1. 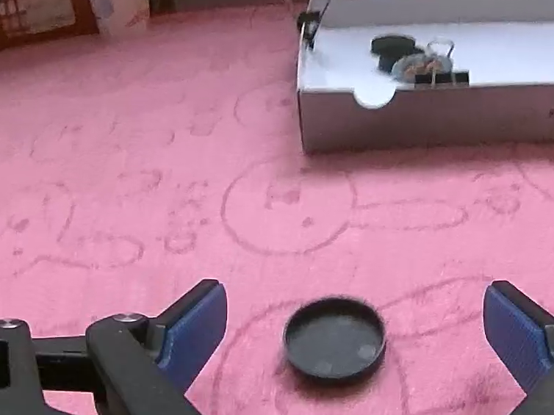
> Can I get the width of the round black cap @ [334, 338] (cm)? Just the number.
3.3
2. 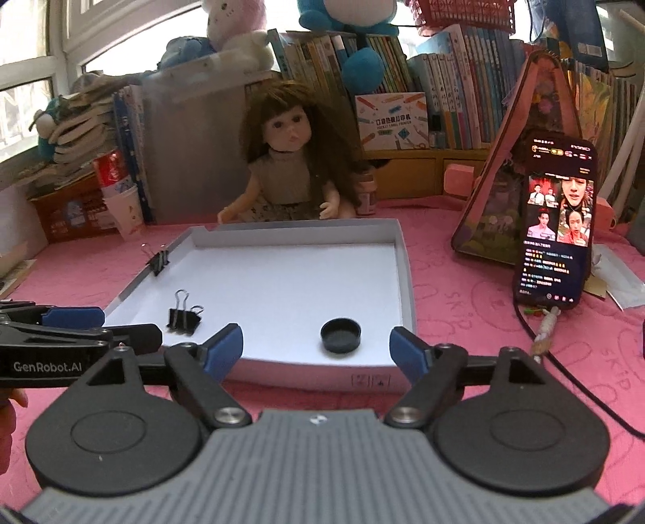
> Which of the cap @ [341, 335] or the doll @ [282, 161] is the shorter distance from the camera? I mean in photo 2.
cap
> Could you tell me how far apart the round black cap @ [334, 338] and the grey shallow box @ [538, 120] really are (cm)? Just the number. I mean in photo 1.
16.8
